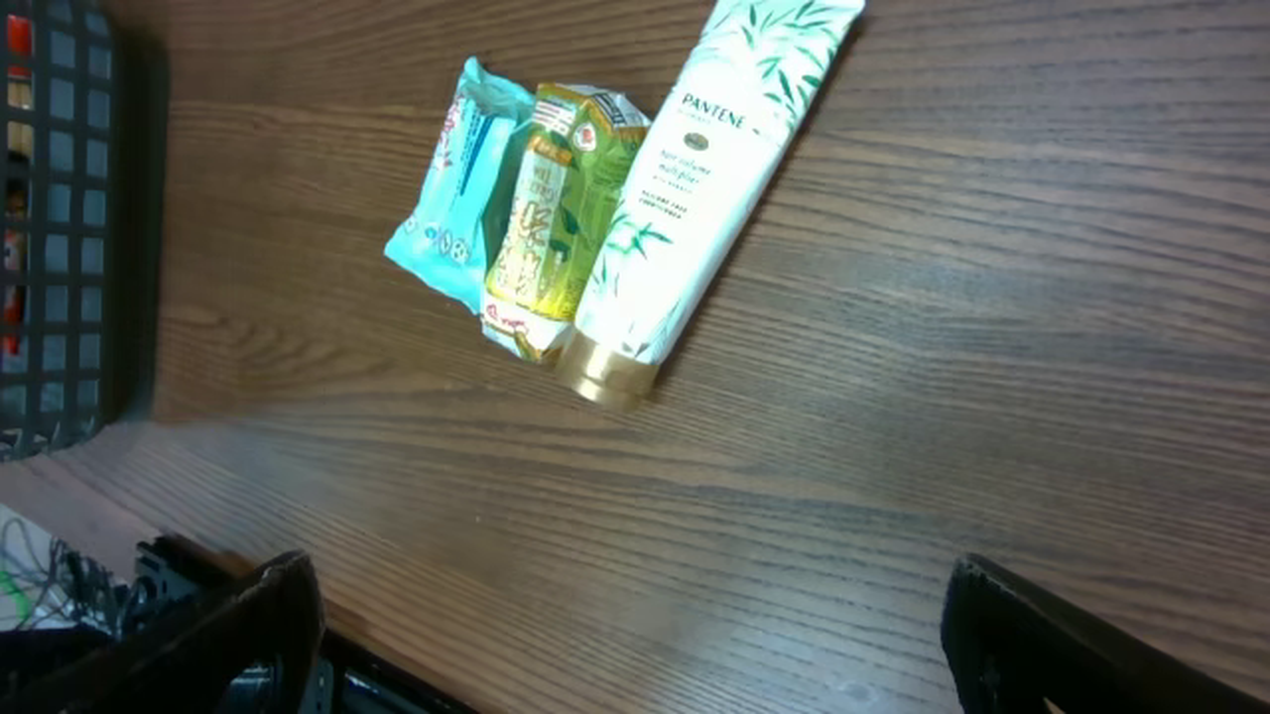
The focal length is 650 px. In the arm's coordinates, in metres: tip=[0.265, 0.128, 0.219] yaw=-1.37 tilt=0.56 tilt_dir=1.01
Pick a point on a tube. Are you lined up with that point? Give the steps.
Tube: pixel (739, 102)
Spot straight below the gripper: (833, 407)
Error right in the image ≈ -0.040 m
Error up in the image ≈ 0.140 m
Image right, in the arm's axes = (cos(yaw), sin(yaw)) = (cos(-1.37), sin(-1.37)) = (0.199, -0.980)
Image up, in the arm's axes = (-sin(yaw), cos(yaw)) = (0.980, 0.199)
Move = error right × image right + error up × image up = -0.040 × (0.199, -0.980) + 0.140 × (0.980, 0.199) = (0.129, 0.067) m
Target = tip + move = (0.265, 0.128) + (0.129, 0.067) = (0.394, 0.195) m
Length of the move = √(0.129² + 0.067²) = 0.145 m
Lined up (within 0.02 m)? 0.145 ≥ 0.02, so no
